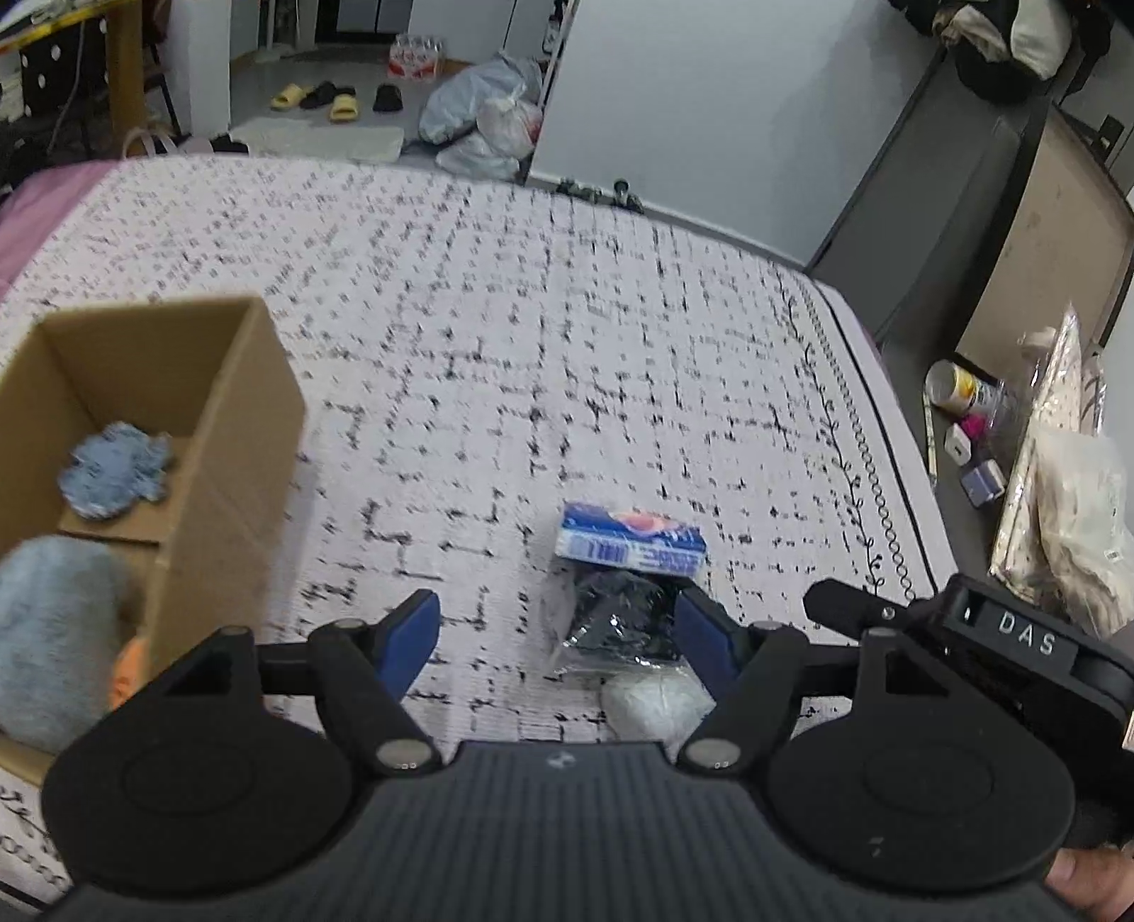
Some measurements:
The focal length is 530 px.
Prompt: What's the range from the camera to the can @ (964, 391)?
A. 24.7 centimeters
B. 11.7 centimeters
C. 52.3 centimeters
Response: C.

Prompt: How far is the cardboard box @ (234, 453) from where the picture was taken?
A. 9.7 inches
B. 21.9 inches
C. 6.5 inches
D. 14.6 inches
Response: C.

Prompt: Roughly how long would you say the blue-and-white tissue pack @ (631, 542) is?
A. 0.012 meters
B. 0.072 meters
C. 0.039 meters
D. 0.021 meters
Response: B.

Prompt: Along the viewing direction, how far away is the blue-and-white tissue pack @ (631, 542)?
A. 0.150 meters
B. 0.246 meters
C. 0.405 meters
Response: B.

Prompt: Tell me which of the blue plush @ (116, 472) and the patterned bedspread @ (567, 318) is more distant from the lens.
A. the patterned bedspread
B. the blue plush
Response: A.

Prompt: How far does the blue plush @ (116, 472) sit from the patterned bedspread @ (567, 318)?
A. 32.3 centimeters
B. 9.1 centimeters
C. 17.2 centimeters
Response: A.

